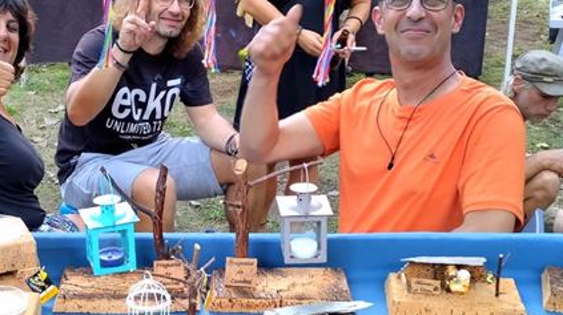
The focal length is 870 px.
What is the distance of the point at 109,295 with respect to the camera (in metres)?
1.66

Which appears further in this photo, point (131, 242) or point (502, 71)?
point (502, 71)

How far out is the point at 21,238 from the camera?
1.66m

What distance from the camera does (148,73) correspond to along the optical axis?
2918 millimetres

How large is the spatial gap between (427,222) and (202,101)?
122 cm

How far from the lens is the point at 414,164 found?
211cm

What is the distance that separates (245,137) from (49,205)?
2221 millimetres

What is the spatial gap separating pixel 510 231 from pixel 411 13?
55cm

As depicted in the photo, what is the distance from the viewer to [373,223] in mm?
2152

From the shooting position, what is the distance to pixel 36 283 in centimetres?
164

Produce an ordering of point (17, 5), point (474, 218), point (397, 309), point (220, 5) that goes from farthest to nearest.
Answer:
point (220, 5)
point (17, 5)
point (474, 218)
point (397, 309)

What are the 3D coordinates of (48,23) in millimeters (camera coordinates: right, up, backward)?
(-1582, 911, -5818)

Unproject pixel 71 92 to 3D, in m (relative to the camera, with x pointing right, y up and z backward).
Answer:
(-0.67, 0.21, -2.75)

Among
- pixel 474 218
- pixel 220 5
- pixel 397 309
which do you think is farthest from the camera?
pixel 220 5

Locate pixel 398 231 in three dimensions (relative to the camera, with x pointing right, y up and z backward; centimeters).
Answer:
(28, -18, -210)

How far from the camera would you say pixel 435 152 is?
2095mm

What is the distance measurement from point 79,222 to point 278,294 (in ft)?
3.67

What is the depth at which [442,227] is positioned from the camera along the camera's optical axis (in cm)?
214

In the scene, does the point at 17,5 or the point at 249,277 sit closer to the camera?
the point at 249,277

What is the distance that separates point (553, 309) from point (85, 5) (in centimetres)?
464

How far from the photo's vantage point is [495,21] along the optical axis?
25.2ft

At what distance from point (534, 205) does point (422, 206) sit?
2.89ft

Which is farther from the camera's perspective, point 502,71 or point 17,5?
point 502,71
